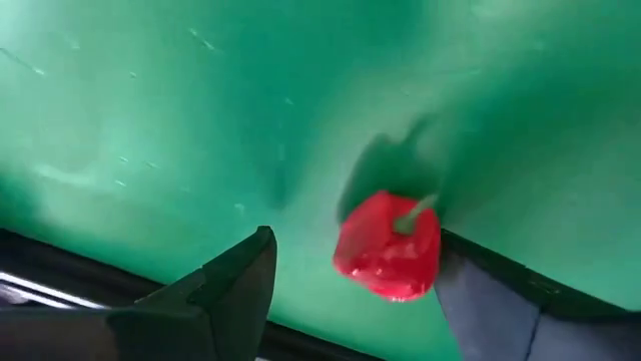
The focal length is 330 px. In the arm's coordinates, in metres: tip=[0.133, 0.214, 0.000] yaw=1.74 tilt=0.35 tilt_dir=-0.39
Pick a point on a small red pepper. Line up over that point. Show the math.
Small red pepper: at (390, 249)
Spot straight below the gripper: (353, 240)
Error right in the image ≈ 0.012 m
Error up in the image ≈ 0.011 m, ignoring height (the point only appears below the landing spot because of the viewpoint)
Image right, in the arm's axes = (cos(yaw), sin(yaw)) = (cos(1.74), sin(1.74)) = (-0.168, 0.986)
Image up, in the arm's axes = (-sin(yaw), cos(yaw)) = (-0.986, -0.168)
Move = error right × image right + error up × image up = 0.012 × (-0.168, 0.986) + 0.011 × (-0.986, -0.168) = (-0.013, 0.010) m
Goal = tip + move = (0.133, 0.214) + (-0.013, 0.010) = (0.120, 0.224) m
Distance to move = √((-0.013)² + 0.010²) = 0.016 m
Lined up already (within 0.02 m)? 0.016 < 0.02, so yes
